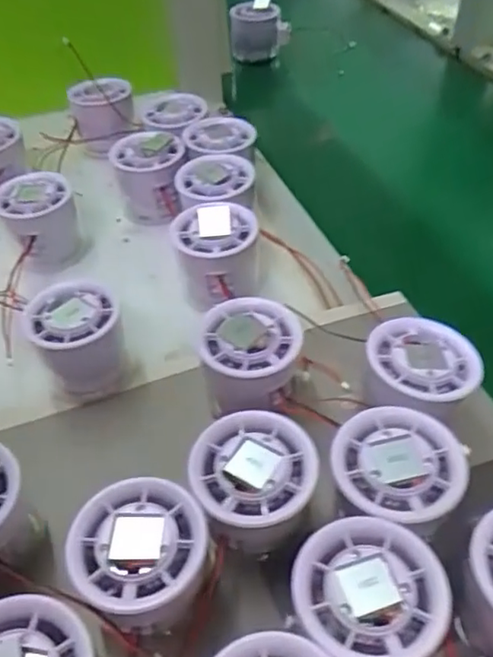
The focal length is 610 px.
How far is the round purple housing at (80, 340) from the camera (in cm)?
36.9
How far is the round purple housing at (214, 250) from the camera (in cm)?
41.4
